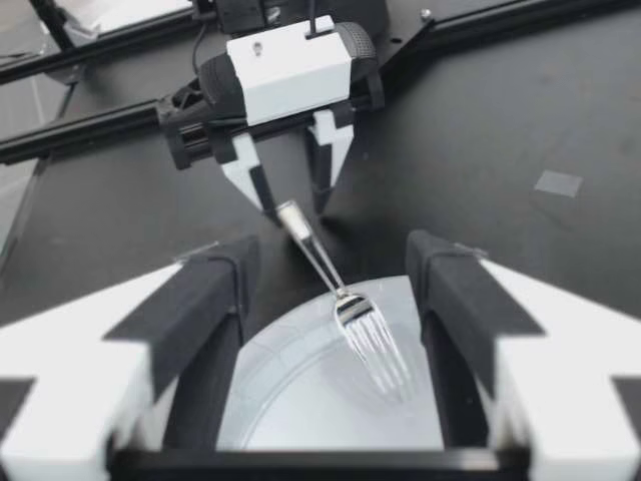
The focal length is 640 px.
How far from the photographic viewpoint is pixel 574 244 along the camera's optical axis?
16.69 inches

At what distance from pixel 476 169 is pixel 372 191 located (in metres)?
0.082

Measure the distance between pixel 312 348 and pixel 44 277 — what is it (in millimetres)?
270

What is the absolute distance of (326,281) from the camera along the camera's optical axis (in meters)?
0.443

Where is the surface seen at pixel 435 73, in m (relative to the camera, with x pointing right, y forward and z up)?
(0.109, 0.592, 0.163)

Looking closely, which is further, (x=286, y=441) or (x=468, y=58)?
(x=468, y=58)

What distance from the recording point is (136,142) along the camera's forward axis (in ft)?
2.134

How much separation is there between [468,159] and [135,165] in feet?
1.050

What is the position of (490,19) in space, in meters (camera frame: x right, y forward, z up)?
(0.165, 0.607, 0.219)

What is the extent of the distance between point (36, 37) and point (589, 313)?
2.954 ft

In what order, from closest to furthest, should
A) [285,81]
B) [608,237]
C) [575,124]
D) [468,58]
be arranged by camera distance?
[285,81] → [608,237] → [575,124] → [468,58]

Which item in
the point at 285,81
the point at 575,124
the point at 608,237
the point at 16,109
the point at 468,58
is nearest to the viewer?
the point at 285,81

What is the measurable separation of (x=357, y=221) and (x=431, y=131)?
112mm

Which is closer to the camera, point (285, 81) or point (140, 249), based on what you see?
point (285, 81)

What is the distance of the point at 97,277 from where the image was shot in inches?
20.87

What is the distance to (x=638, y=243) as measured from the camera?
0.412 m

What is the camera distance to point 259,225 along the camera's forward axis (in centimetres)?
51.7

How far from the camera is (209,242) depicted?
52.1cm

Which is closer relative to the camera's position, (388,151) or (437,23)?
(388,151)

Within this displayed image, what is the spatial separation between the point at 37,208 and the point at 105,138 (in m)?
0.104

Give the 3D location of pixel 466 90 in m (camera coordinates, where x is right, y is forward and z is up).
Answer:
(0.131, 0.562, 0.140)

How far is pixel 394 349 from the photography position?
0.397 m

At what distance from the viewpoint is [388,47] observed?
595mm
